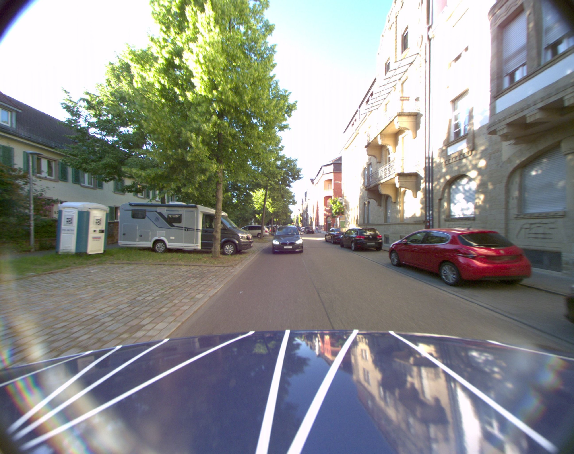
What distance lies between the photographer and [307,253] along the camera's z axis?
12159 millimetres

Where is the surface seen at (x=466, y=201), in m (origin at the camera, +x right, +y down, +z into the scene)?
(8.07, -1.25, 9.14)

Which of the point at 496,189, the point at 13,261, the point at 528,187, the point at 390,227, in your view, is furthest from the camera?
the point at 390,227

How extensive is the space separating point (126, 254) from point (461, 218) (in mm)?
16314

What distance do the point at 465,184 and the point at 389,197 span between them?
5.01 m

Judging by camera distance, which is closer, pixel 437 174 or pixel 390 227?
pixel 437 174

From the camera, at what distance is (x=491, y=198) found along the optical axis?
7.36 metres

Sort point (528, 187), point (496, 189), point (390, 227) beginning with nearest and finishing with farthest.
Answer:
1. point (528, 187)
2. point (496, 189)
3. point (390, 227)

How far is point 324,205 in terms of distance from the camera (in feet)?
146

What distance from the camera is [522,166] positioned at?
21.0 feet

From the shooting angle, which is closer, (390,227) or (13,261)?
(13,261)

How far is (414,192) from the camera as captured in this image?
38.2 ft

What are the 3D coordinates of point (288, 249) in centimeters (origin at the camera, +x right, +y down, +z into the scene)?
(3, 108, 1092)

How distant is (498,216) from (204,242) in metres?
12.2

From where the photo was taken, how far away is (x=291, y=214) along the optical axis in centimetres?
4770

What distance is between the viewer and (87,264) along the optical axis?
7806 mm

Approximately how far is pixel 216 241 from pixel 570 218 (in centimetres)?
1114

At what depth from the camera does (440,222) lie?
10359 millimetres

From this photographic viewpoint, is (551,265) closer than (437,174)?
Yes

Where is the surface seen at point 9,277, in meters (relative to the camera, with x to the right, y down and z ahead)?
(-7.92, 1.38, 5.73)

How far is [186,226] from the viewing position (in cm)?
1036

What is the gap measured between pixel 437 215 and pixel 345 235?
18.0 feet

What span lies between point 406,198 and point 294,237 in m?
7.87
